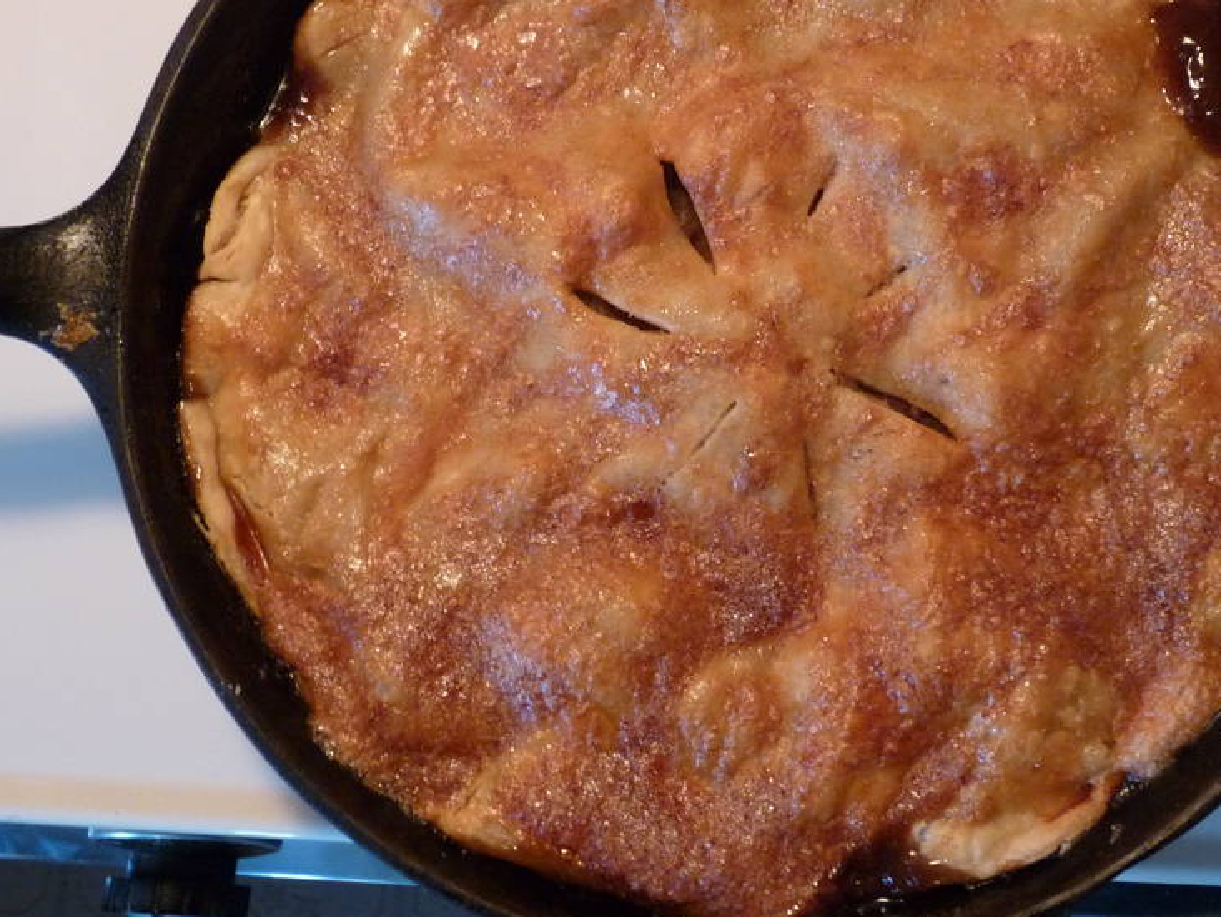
(1) Determine whether the browned pastry located at (x=754, y=366) is positioned at a distance of less than 29 inches from the camera.
A) No
B) Yes
Solution: B)
(2) How far off is the stove burner knob located at (x=178, y=879) from whoever took this picture?
A) 12.8 inches
B) 20.1 inches
Solution: B)
(3) Report the depth value at the spot at (x=261, y=42).
A) 79.4 inches
B) 37.6 inches
C) 17.8 inches
Solution: C)
(4) Camera-to-spot at (x=852, y=177) range?
A) 16.9 inches
B) 34.9 inches
C) 24.3 inches
Solution: A)
(5) Estimate the distance from the camera to the spot at (x=253, y=614).
A) 9.8 inches
B) 17.3 inches
C) 5.5 inches
Solution: B)
